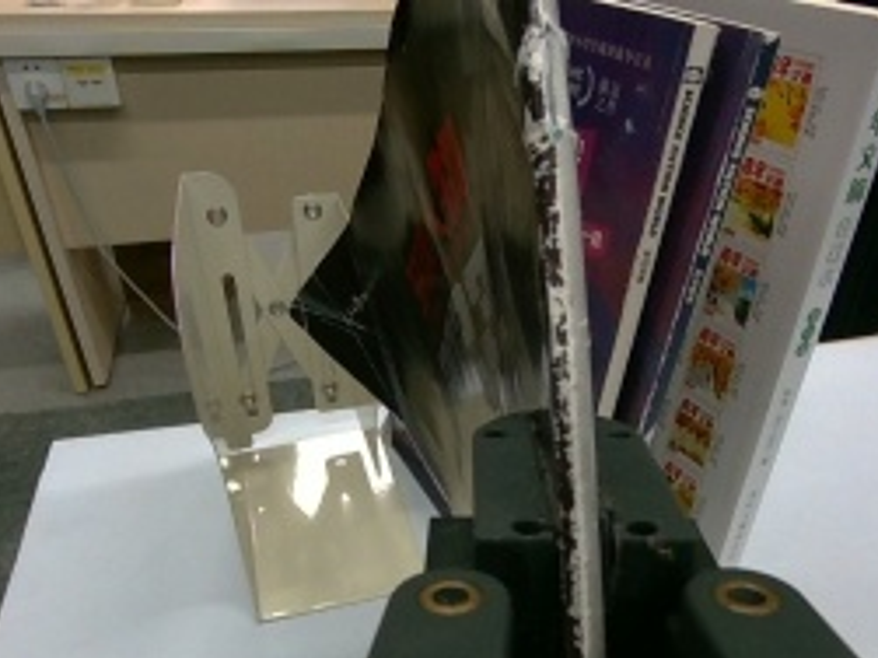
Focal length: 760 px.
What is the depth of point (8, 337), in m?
1.858
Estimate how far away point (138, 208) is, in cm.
149.8
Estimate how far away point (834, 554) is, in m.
0.409
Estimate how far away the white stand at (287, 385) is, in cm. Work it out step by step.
Physical span ≈ 19.4 cm
Edge pixels: (254, 237), (337, 602)
Span in pixels = √((337 − 254)² + (602 − 237)²) = 374 px
Distance = focal length × physical span ÷ span in pixels = 760 × 19.4 ÷ 374 = 39.4 cm
